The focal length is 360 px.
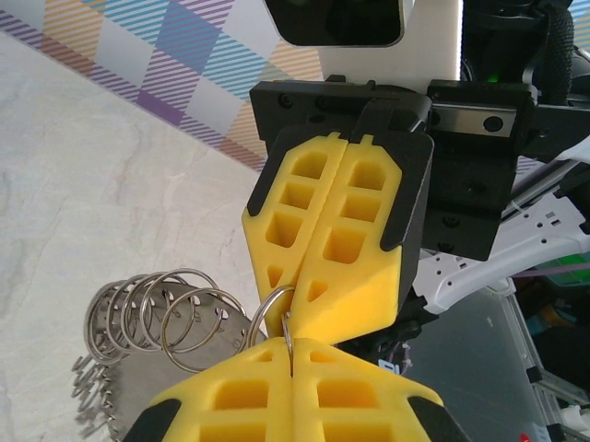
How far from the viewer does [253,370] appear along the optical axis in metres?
0.074

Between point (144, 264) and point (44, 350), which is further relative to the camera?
point (144, 264)

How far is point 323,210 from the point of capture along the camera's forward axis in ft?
0.353

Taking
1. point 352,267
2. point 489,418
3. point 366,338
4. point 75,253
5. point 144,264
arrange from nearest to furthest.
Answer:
point 352,267 → point 75,253 → point 144,264 → point 366,338 → point 489,418

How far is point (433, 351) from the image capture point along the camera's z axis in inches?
25.45

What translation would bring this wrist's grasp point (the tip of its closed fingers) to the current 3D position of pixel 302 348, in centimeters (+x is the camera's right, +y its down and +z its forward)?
(0.2, -0.6, -1.0)

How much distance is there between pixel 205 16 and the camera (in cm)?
57.4

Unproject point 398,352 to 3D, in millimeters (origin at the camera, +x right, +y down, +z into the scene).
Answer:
(177, 212, 587)

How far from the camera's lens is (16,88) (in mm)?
505

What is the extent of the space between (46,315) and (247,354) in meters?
0.372

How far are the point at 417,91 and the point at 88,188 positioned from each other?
46.1 cm

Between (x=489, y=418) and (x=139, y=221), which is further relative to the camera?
(x=489, y=418)

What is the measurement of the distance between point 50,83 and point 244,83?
0.994 feet

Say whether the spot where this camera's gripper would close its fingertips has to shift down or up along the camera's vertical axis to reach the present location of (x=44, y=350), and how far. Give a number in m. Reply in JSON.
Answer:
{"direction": "down", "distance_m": 0.088}

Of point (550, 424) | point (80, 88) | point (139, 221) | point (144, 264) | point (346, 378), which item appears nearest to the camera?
point (346, 378)

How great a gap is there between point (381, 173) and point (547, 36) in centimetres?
14.3

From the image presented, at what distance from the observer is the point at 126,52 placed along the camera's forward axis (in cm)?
62.9

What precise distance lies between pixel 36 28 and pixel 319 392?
0.791 metres

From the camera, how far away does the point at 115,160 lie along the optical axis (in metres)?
0.525

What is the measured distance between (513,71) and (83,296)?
16.90 inches

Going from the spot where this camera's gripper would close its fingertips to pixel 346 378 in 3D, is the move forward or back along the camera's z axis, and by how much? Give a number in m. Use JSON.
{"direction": "back", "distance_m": 0.022}

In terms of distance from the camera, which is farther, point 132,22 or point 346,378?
point 132,22

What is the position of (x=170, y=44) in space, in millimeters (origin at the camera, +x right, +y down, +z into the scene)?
(-204, -302, 611)

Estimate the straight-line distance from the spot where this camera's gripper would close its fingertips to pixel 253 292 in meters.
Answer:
0.431

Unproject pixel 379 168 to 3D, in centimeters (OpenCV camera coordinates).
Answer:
(2.7, -1.6, 10.9)

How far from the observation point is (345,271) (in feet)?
0.317

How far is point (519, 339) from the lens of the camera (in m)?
0.831
